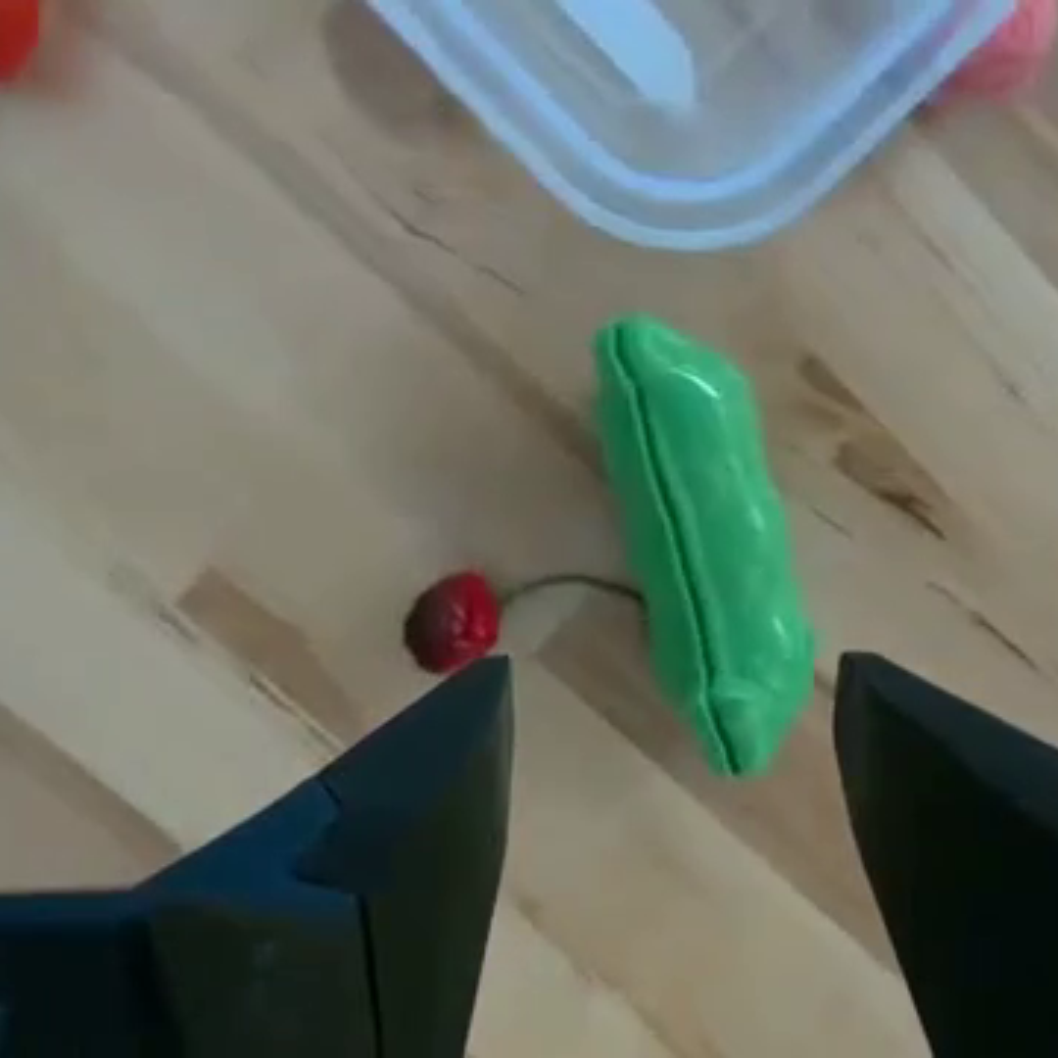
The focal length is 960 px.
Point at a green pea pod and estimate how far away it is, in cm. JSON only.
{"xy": [703, 551], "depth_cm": 17.8}
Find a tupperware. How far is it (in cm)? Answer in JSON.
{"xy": [727, 121], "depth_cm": 18.6}
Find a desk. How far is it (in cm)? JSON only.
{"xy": [83, 501], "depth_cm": 19.9}
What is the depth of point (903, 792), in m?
0.09
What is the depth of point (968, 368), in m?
0.20
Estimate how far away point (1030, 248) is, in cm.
19.4
